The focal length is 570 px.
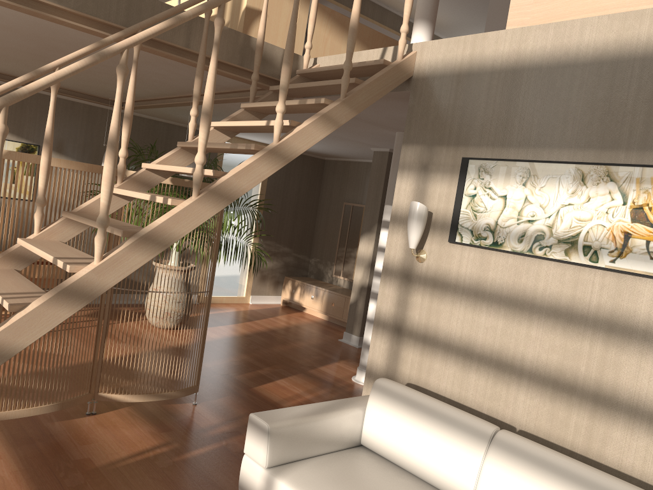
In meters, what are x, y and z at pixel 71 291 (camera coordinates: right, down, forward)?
(-1.06, 0.19, 2.36)

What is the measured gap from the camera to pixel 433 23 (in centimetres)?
521

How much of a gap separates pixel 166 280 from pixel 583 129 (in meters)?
4.65

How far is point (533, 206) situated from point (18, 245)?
2.73 meters

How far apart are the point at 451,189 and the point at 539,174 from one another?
1.76 feet

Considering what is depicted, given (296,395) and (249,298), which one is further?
(249,298)

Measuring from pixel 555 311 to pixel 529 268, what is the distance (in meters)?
0.25

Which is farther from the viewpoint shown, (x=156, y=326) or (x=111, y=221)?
(x=156, y=326)

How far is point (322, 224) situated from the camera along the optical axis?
907 centimetres

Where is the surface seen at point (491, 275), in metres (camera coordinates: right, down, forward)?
(0.89, 0.16, 3.04)

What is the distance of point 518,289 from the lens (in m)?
2.92

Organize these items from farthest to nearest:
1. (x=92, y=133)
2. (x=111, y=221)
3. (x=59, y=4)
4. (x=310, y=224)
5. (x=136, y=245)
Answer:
(x=310, y=224) → (x=92, y=133) → (x=59, y=4) → (x=111, y=221) → (x=136, y=245)

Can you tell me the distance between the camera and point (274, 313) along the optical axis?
8.09 m

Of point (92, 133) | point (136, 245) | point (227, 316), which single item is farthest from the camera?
point (227, 316)

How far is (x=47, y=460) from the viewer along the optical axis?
310 cm

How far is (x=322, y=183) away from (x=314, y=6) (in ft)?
16.7

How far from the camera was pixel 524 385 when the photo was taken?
9.37 ft

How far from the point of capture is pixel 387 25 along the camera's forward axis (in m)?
9.61

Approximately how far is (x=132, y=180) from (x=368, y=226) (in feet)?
12.6

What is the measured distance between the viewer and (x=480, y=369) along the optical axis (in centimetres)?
305

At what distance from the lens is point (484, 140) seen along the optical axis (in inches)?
123

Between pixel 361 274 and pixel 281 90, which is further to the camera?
pixel 361 274

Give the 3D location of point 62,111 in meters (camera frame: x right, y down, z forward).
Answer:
(-3.01, -1.52, 6.44)
